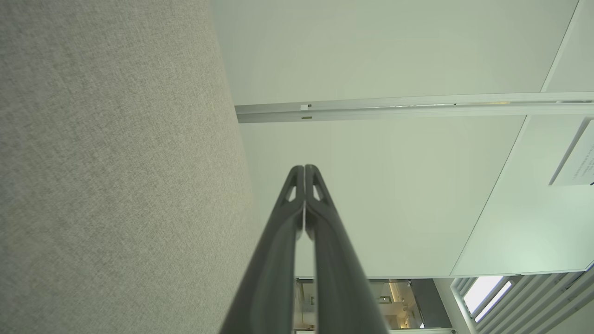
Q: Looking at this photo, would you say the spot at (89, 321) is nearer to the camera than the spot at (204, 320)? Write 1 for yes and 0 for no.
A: 1
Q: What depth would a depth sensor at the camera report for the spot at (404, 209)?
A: The spot at (404, 209) sits about 928 mm away.
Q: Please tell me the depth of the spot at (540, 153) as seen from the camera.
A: Around 749 mm.
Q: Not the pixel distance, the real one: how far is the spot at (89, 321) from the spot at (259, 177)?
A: 782 mm
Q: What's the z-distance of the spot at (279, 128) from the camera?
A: Maybe 804 mm.
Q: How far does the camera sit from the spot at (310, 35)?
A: Depth: 628 mm.
